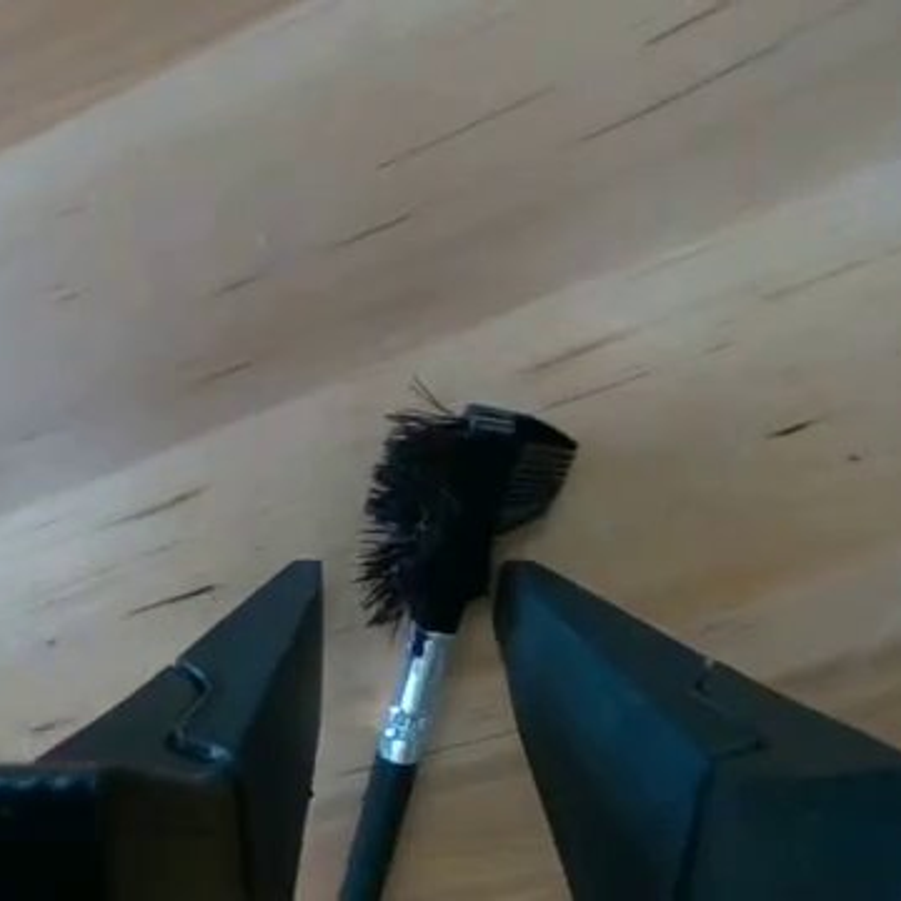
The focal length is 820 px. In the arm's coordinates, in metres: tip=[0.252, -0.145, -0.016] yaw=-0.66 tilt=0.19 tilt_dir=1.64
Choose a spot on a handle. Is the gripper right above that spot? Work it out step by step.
Handle: pixel (389, 789)
Spot straight below the gripper: (429, 592)
Offset right in the image ≈ -0.004 m
Offset up in the image ≈ -0.027 m
Image right, in the arm's axes = (cos(yaw), sin(yaw)) = (cos(-0.66), sin(-0.66)) = (0.790, -0.613)
Image up, in the arm's axes = (-sin(yaw), cos(yaw)) = (0.613, 0.790)
Move = offset right * image right + offset up * image up = -0.004 * (0.790, -0.613) + (-0.027) * (0.613, 0.790) = (-0.020, -0.019) m
New position = tip + move = (0.252, -0.145) + (-0.020, -0.019) = (0.232, -0.164) m
Length of the move = sqrt((-0.020)^2 + (-0.019)^2) = 0.028 m
Lined up (within 0.02 m)? 0.028 >= 0.02, so no
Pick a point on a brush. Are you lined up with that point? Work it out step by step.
Brush: pixel (471, 471)
Spot straight below the gripper: (429, 592)
Offset right in the image ≈ 0.005 m
Offset up in the image ≈ 0.018 m
Image right, in the arm's axes = (cos(yaw), sin(yaw)) = (cos(-0.66), sin(-0.66)) = (0.790, -0.613)
Image up, in the arm's axes = (-sin(yaw), cos(yaw)) = (0.613, 0.790)
Move = offset right * image right + offset up * image up = 0.005 * (0.790, -0.613) + 0.018 * (0.613, 0.790) = (0.015, 0.011) m
New position = tip + move = (0.252, -0.145) + (0.015, 0.011) = (0.267, -0.134) m
Length of the move = sqrt(0.015^2 + 0.011^2) = 0.019 m
Lined up (within 0.02 m)? 0.019 < 0.02, so yes
